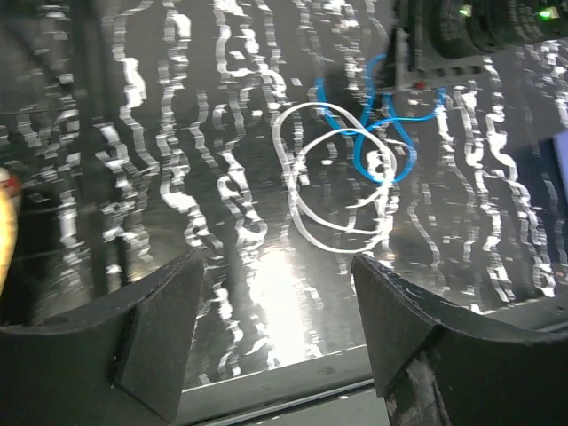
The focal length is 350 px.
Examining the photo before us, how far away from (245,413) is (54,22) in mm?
421

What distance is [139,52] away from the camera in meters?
0.348

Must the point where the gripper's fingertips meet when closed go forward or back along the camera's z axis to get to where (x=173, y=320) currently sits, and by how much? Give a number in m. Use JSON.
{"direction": "back", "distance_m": 0.044}

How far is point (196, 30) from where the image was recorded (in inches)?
14.33

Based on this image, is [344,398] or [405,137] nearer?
[344,398]

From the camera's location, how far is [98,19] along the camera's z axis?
0.344 m

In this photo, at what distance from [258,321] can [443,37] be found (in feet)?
0.970

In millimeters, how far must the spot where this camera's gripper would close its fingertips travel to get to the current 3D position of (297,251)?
206

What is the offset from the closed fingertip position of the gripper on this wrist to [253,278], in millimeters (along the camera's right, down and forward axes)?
(-29, 42, 191)

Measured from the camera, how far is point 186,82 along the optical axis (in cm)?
35.4

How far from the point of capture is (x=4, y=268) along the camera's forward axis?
0.251 metres

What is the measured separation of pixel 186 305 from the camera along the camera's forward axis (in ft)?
0.396

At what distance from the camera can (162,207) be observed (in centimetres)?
33.2

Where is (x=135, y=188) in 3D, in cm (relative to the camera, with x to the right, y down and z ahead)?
(-14.3, -2.6, 32.9)

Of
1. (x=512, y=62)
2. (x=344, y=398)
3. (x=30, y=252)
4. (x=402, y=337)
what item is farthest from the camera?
(x=512, y=62)

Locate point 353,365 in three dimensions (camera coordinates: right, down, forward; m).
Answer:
(0.070, 0.153, 0.354)

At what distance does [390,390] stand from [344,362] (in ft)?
0.880

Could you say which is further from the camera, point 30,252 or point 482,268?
point 482,268

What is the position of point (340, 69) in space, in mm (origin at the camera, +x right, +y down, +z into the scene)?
(63, -168, 394)

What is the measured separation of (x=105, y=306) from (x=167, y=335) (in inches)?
0.89

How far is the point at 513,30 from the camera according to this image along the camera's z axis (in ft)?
0.739

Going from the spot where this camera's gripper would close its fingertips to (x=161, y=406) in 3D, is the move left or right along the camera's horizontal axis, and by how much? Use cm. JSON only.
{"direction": "left", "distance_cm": 3.3}

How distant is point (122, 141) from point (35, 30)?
13.4 centimetres

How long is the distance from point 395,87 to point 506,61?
222 mm

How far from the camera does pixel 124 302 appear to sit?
0.085 m

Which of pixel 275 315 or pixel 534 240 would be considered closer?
pixel 275 315

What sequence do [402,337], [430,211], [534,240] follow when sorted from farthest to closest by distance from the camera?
[534,240] > [430,211] > [402,337]
